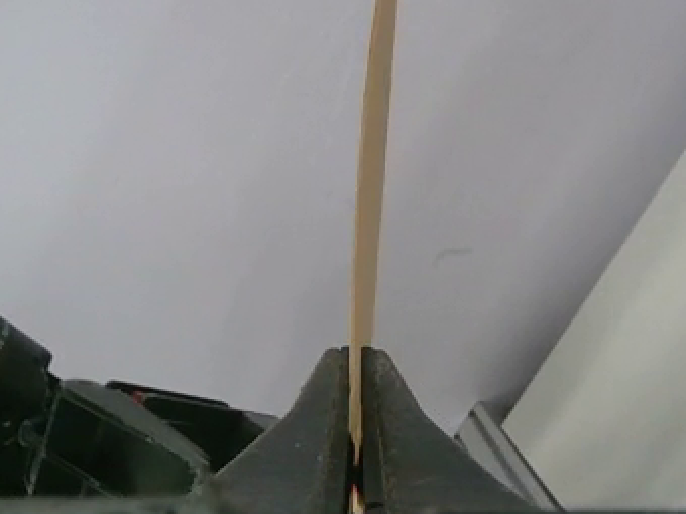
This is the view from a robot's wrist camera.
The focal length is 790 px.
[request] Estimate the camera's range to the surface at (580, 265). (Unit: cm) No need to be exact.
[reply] 77 centimetres
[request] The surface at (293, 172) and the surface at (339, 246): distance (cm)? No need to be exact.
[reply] 8 centimetres
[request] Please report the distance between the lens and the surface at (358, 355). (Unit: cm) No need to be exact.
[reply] 14 centimetres
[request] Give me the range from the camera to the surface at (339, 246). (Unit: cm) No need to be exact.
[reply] 72 centimetres
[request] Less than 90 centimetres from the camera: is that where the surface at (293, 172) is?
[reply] yes
